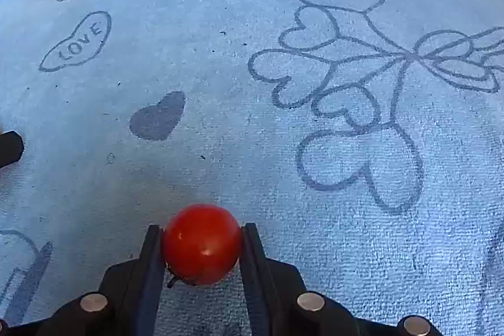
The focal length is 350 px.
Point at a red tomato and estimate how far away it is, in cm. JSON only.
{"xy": [203, 239], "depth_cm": 10.7}
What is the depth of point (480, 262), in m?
0.105
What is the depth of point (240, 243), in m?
0.112
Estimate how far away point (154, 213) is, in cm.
15.7
